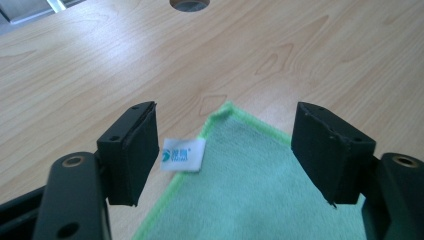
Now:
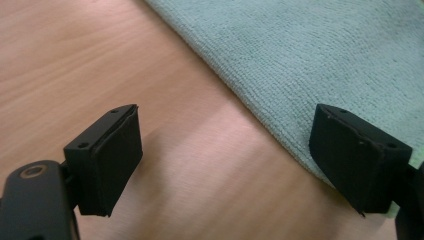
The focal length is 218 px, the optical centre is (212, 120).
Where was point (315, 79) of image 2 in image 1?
out of view
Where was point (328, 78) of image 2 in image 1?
out of view
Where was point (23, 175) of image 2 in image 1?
on the gripper
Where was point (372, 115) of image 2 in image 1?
out of view
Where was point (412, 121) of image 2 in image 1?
out of view
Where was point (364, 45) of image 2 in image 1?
out of view
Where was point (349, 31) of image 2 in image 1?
out of view
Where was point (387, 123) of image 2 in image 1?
out of view
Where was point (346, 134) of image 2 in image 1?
on the gripper
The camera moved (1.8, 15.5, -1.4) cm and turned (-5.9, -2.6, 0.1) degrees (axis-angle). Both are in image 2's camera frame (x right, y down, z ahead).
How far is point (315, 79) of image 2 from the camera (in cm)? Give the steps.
Same point in image 1: out of view, so can't triangulate
Depth by eye ≈ 11.0 cm
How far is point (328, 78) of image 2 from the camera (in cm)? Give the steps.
Same point in image 1: out of view, so can't triangulate
Depth by eye ≈ 11.1 cm
